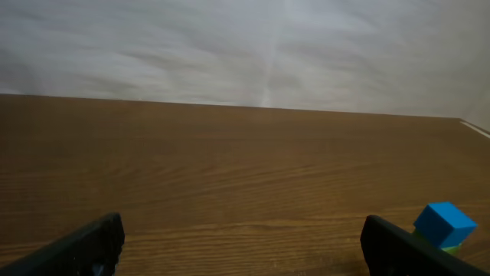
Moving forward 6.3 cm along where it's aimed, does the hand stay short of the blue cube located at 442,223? yes
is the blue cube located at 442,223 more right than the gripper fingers yes
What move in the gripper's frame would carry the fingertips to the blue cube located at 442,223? right 18.1 cm, down 9.7 cm and forward 10.9 cm
